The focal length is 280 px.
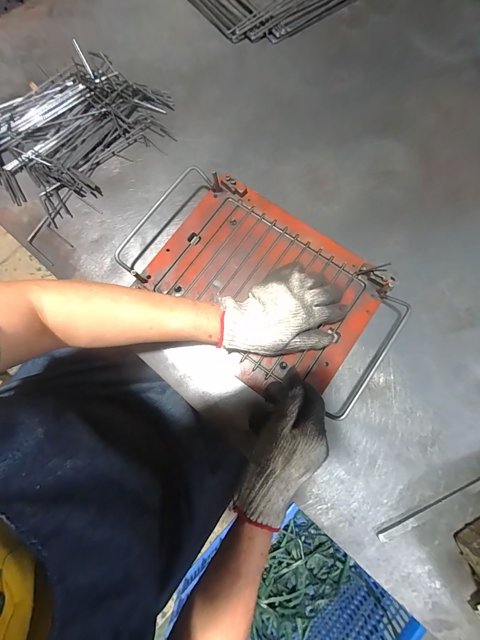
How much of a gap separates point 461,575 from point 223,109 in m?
0.75

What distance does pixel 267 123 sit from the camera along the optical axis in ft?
1.54

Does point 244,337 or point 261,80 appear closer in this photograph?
point 244,337

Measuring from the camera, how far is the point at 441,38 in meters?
0.51

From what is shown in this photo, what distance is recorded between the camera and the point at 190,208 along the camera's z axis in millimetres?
431

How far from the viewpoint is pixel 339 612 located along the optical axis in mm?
837

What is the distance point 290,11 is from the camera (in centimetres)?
51.2

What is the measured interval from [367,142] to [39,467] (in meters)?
0.61

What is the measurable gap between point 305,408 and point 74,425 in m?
0.23

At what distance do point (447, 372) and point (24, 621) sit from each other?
0.47 metres

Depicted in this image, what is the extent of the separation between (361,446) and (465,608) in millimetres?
204

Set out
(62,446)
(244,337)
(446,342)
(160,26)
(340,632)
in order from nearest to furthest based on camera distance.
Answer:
(62,446) < (244,337) < (446,342) < (160,26) < (340,632)

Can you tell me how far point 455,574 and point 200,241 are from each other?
53.6 cm

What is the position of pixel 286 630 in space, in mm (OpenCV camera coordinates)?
(146, 976, 865)

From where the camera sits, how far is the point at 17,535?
6.98 inches

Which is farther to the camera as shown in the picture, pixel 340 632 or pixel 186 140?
pixel 340 632

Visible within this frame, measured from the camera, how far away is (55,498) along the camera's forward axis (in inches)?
8.24

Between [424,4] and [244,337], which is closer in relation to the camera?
[244,337]

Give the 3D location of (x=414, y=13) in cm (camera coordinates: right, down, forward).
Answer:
(33.0, -58.1, 52.2)

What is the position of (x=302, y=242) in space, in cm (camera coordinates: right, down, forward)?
(9.2, -11.5, 40.7)

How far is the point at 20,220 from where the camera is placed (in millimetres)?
433

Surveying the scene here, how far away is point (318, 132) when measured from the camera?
46.4 centimetres

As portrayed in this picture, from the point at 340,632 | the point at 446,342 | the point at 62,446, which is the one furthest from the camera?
the point at 340,632
